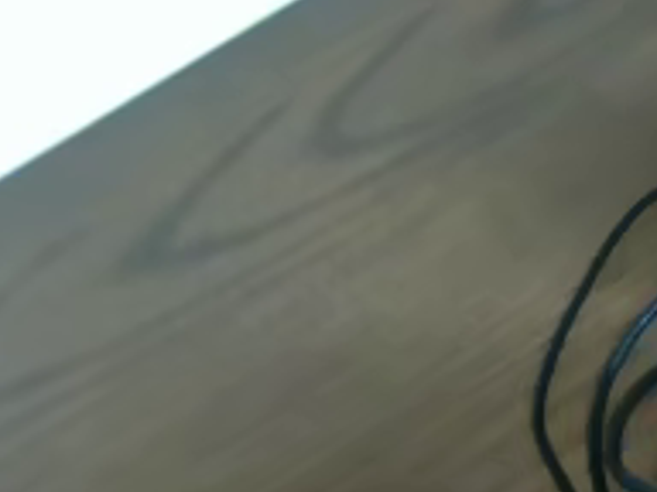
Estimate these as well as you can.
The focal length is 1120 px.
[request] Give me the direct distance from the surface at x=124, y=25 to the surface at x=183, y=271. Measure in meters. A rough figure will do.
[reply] 0.14 metres
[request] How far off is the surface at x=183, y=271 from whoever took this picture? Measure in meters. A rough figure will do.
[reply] 0.50 metres
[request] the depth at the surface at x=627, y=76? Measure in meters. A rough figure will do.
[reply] 0.48 metres
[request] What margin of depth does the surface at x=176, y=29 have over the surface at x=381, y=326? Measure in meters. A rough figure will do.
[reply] 0.14 metres
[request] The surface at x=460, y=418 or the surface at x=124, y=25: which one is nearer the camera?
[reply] the surface at x=460, y=418
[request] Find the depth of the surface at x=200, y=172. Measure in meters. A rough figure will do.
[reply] 0.54 metres
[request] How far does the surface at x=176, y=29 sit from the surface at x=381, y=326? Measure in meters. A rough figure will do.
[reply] 0.21 metres
